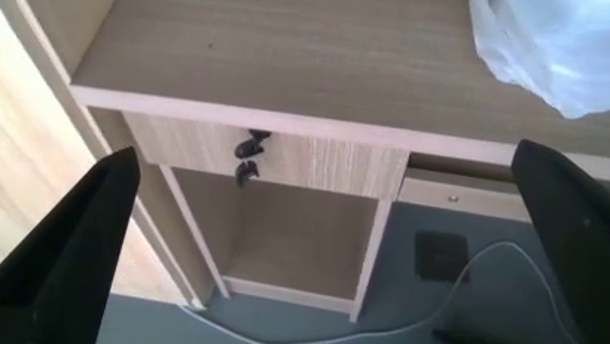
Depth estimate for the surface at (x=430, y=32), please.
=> 460 mm
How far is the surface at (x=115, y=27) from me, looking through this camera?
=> 458 mm
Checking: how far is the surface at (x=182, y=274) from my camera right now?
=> 827 mm
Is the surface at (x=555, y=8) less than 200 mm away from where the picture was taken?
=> no
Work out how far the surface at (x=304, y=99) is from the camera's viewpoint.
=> 416 mm
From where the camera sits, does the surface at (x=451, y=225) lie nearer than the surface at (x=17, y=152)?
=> no
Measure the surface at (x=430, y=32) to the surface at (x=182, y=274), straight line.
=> 581 mm
